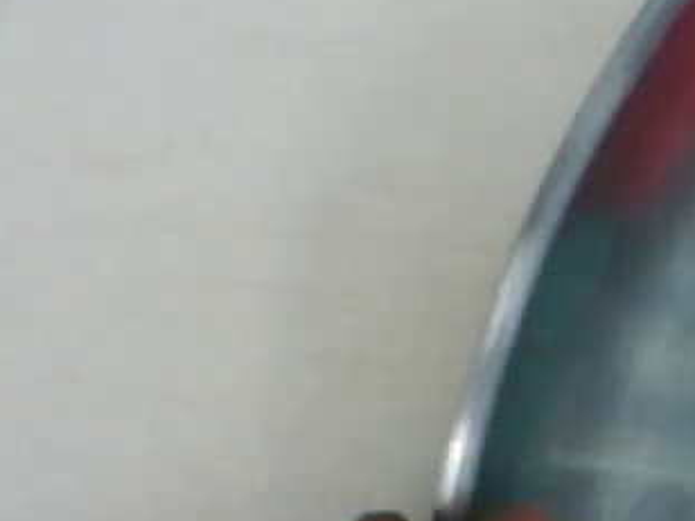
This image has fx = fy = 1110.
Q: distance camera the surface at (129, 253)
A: Approximately 0.169 metres.
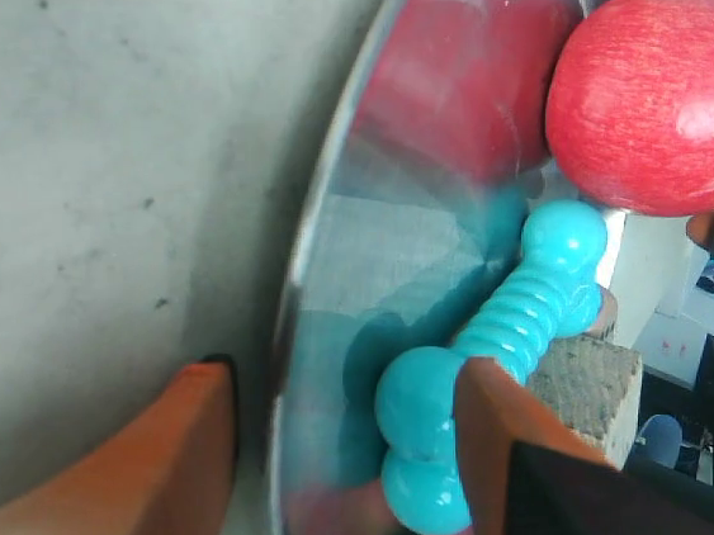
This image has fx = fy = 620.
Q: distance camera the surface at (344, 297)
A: Approximately 0.135 metres.
